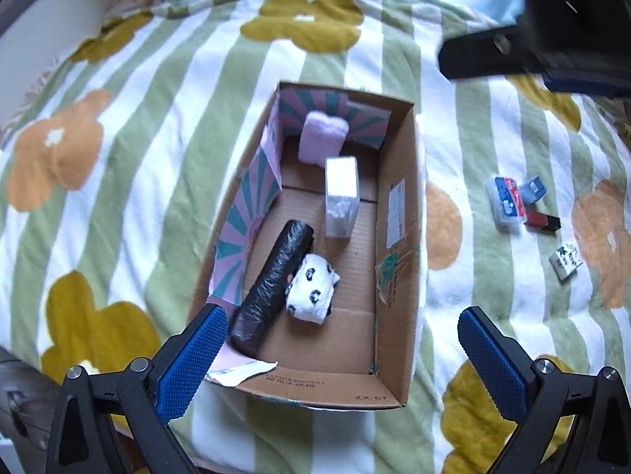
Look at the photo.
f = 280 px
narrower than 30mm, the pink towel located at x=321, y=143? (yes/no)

No

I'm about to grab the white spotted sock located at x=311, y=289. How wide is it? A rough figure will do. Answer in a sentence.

It's about 43mm across.

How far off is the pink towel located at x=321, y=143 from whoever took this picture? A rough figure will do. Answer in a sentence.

Its depth is about 308mm.

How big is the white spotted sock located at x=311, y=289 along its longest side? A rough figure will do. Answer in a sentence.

It's about 67mm long.

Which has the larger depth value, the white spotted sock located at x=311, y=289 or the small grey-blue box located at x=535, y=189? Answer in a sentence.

It's the small grey-blue box.

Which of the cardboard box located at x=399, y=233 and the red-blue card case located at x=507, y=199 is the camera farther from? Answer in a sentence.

That would be the red-blue card case.

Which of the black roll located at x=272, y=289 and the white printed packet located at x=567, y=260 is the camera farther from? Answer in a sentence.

The farther one is the white printed packet.

